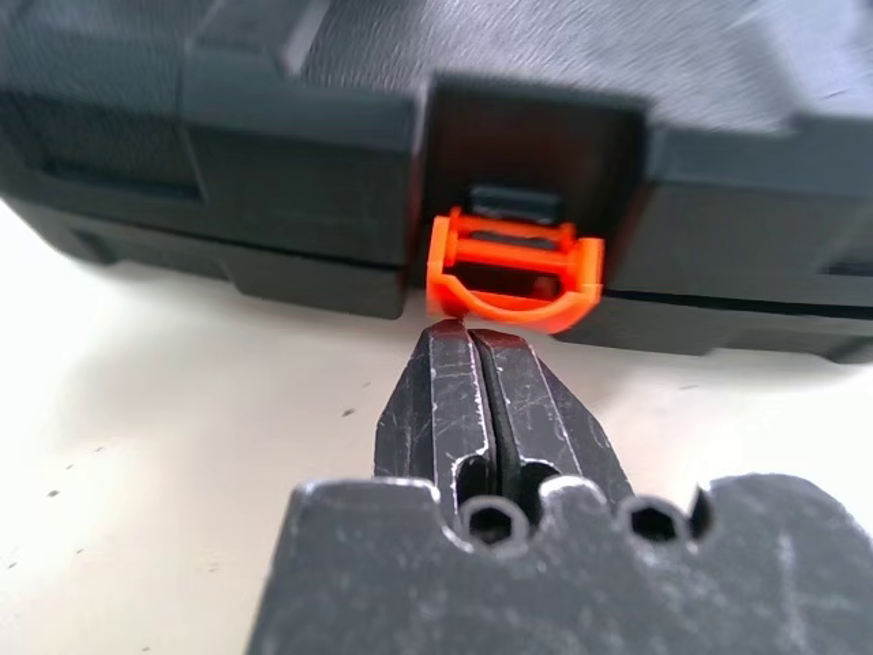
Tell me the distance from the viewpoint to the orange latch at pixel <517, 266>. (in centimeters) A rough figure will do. Its depth is about 9 centimeters.
